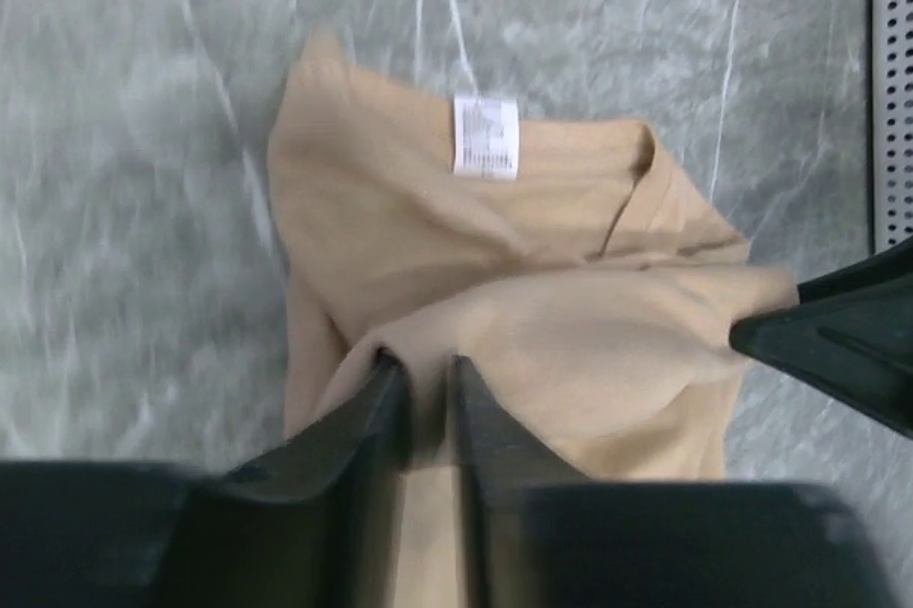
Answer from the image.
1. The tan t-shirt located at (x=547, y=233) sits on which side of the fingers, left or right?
right
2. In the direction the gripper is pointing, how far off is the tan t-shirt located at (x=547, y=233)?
11.0 centimetres
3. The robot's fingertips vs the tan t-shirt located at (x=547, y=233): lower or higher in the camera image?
lower
